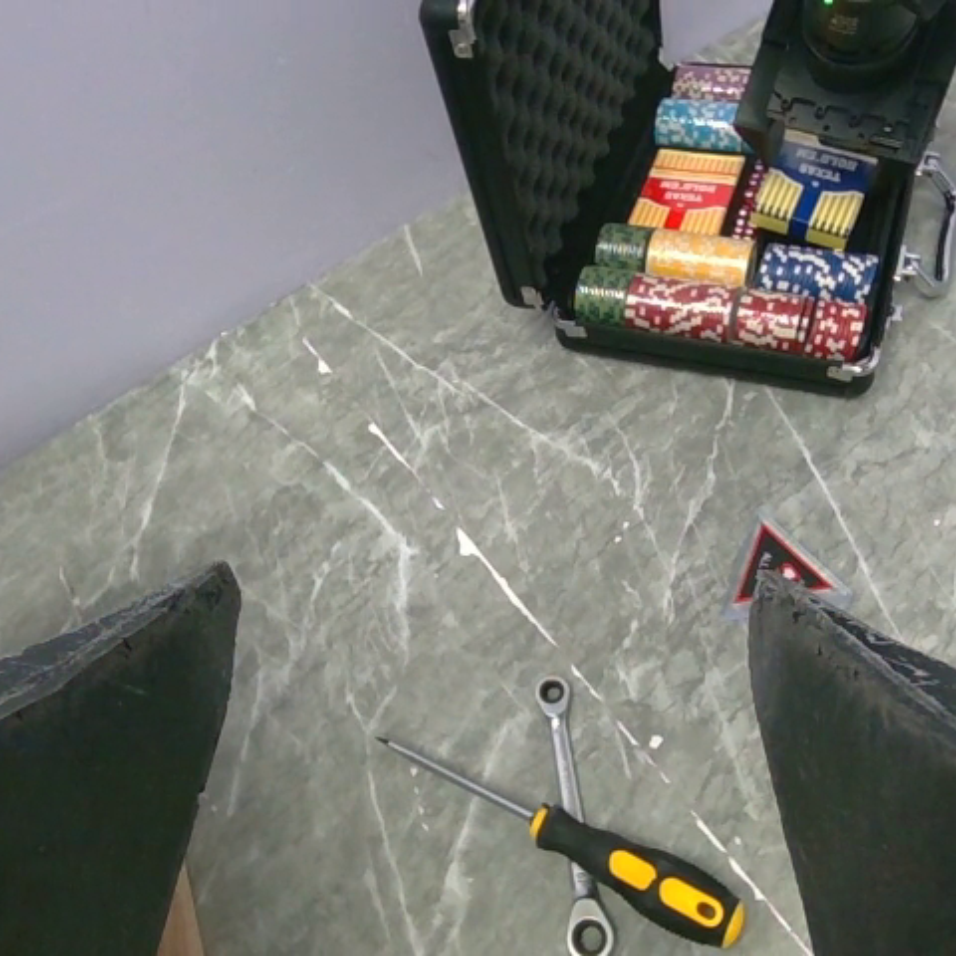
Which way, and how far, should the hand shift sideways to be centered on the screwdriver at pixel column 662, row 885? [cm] Right by 6.5 cm.
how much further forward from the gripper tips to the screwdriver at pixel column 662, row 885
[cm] Approx. 2.1 cm.
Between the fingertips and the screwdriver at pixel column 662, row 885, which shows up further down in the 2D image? The screwdriver at pixel column 662, row 885.
